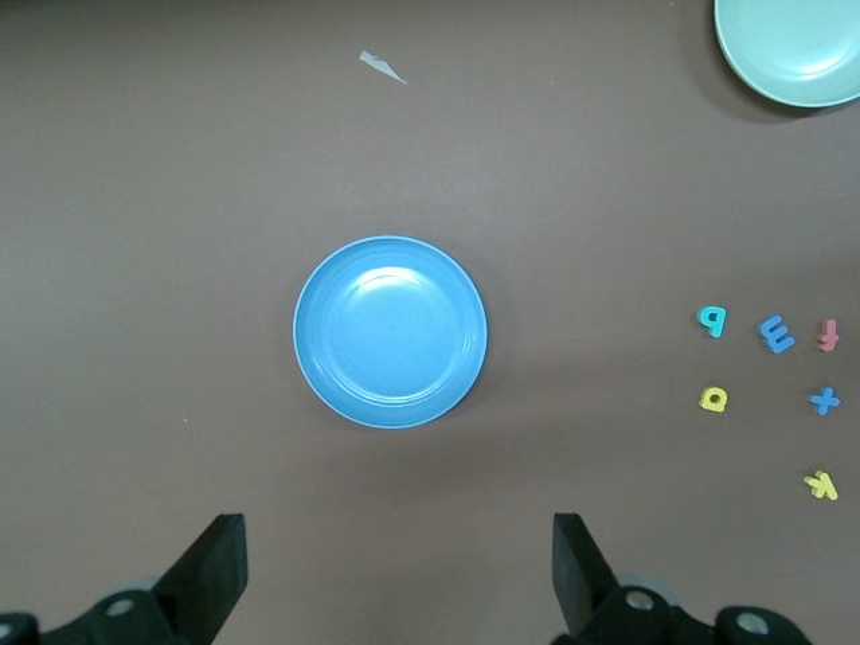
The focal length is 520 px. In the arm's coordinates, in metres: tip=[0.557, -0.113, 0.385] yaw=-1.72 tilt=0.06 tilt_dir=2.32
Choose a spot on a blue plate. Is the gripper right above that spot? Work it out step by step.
Blue plate: at (390, 323)
Spot straight below the gripper: (437, 338)
Offset right in the image ≈ -0.049 m
Offset up in the image ≈ 0.018 m
Image right, in the arm's axes = (cos(yaw), sin(yaw)) = (cos(-1.72), sin(-1.72)) = (-0.149, -0.989)
Image up, in the arm's axes = (-sin(yaw), cos(yaw)) = (0.989, -0.149)
Move = offset right * image right + offset up * image up = -0.049 * (-0.149, -0.989) + 0.018 * (0.989, -0.149) = (0.025, 0.046) m
New position = tip + move = (0.557, -0.113) + (0.025, 0.046) = (0.582, -0.067) m
Length of the move = sqrt(0.025^2 + 0.046^2) = 0.052 m
Lined up (within 0.02 m)? 0.052 >= 0.02, so no
